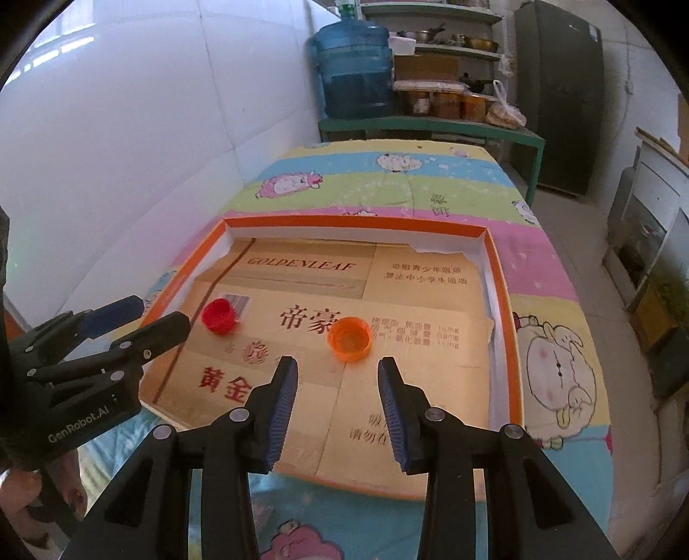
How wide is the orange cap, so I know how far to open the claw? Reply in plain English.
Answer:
The orange cap has a width of 31 millimetres.
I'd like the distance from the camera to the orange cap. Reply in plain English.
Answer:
Judging by eye, the orange cap is 190 millimetres from the camera.
